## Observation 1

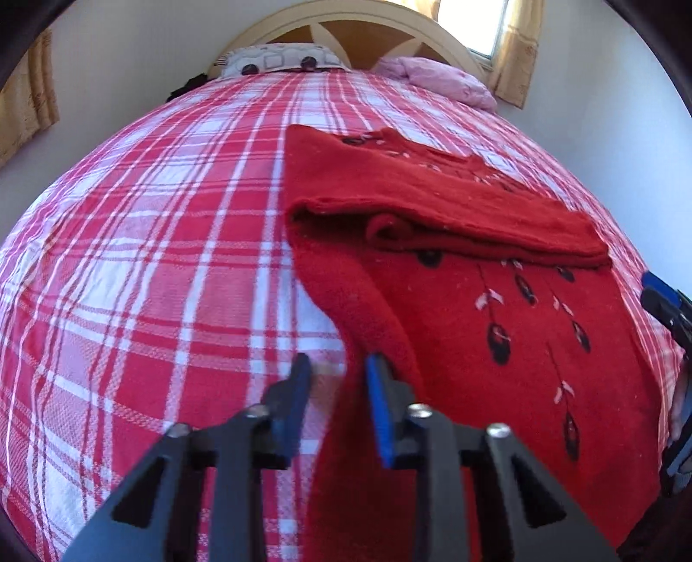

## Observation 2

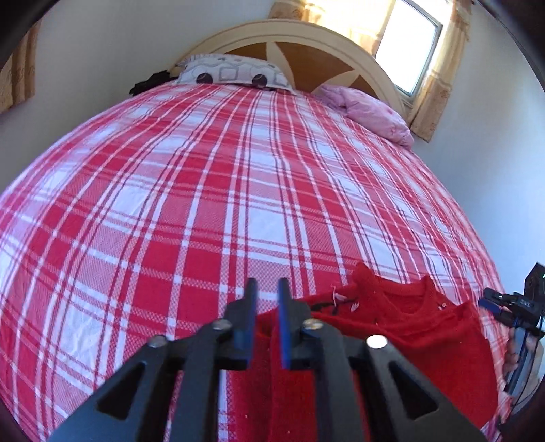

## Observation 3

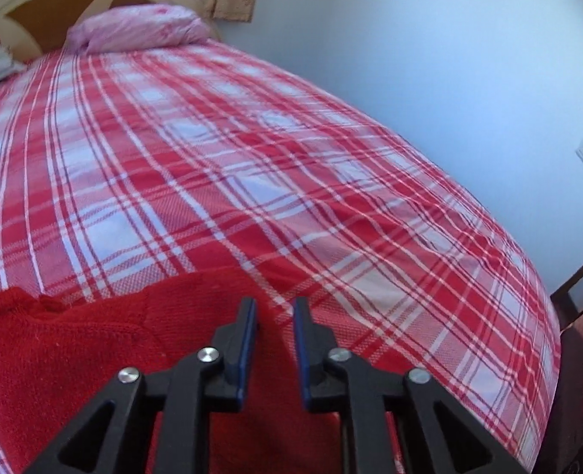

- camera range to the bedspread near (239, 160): 32 cm
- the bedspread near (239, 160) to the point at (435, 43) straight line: 133 cm
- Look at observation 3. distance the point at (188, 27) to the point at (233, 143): 90 cm
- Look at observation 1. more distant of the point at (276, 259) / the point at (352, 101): the point at (352, 101)
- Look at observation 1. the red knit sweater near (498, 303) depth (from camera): 16 cm
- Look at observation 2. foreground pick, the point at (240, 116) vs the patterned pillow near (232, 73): the point at (240, 116)
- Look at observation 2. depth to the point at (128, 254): 17 cm
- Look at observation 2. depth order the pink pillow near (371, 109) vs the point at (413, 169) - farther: the pink pillow near (371, 109)
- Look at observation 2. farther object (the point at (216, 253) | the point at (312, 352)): the point at (216, 253)
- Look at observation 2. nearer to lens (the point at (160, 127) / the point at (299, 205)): the point at (299, 205)
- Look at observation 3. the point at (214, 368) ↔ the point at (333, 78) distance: 173 cm
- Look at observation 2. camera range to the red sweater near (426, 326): 18 cm
